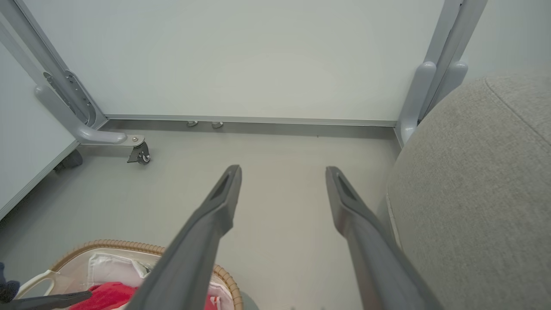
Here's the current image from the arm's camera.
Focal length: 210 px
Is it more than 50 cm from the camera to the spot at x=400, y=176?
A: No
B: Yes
A
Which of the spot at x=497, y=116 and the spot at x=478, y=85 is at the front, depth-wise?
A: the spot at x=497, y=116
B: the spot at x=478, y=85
A
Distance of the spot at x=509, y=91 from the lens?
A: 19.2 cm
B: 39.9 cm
A
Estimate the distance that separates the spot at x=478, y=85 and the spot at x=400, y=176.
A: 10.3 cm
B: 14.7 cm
B
